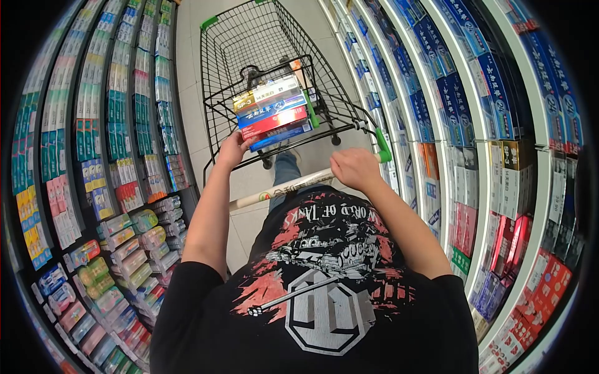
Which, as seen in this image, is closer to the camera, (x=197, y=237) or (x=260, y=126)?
(x=197, y=237)

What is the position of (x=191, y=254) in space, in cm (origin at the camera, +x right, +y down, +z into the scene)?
(-19.6, 11.1, 30.0)

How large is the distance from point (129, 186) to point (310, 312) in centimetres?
114.3

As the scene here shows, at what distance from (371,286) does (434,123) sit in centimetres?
62.0

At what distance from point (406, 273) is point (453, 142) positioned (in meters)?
0.528

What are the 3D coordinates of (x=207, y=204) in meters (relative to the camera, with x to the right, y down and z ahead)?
(-0.200, 0.023, 0.389)

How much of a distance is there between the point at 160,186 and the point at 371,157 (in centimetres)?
126.0

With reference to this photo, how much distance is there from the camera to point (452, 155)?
49.3 cm

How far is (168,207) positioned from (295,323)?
1.293 m

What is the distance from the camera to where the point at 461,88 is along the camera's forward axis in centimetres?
33.5

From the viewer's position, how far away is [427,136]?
0.627m

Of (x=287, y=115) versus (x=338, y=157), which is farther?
(x=287, y=115)

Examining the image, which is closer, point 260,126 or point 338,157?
point 338,157

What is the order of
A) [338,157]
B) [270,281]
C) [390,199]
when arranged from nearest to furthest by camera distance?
[270,281], [390,199], [338,157]

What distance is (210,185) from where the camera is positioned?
1.378 ft

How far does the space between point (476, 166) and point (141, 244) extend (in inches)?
64.70

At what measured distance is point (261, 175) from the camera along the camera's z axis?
130.4 centimetres

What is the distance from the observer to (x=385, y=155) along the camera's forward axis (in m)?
0.441

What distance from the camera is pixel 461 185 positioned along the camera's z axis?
0.480 meters

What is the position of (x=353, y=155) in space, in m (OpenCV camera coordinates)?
(0.124, -0.089, 0.417)

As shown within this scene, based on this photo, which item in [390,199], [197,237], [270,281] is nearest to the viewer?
[270,281]

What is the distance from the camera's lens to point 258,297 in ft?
0.626

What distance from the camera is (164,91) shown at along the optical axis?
104.9cm
